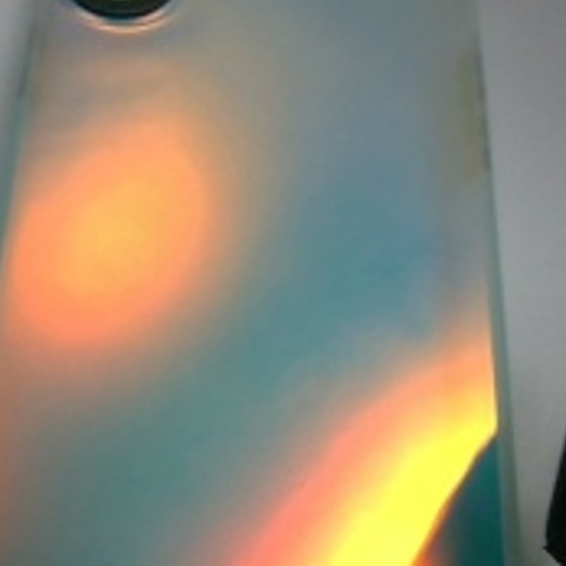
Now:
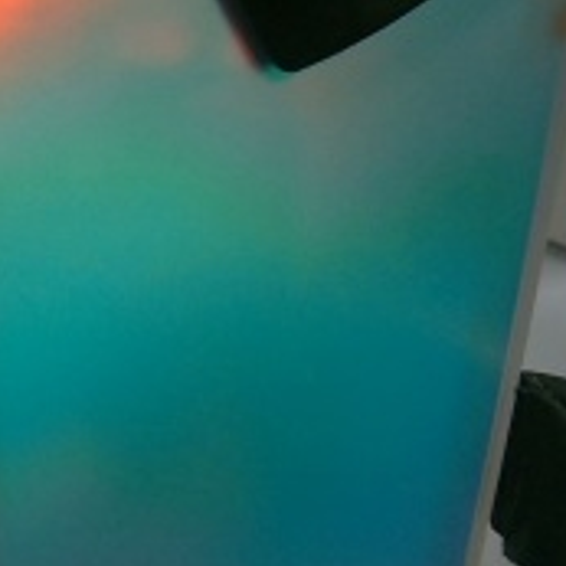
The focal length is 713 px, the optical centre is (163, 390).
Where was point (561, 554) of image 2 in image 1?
on the gripper
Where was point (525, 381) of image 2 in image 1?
on the gripper
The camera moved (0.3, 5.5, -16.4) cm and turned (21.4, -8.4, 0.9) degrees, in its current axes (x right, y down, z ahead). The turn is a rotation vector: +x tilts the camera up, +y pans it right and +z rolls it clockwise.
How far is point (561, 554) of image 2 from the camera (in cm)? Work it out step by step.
Match in image 1: it moves with the camera, so can't triangulate
Depth ≈ 8.6 cm
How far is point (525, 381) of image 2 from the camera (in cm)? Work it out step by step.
Match in image 1: it moves with the camera, so can't triangulate
Depth ≈ 9.3 cm
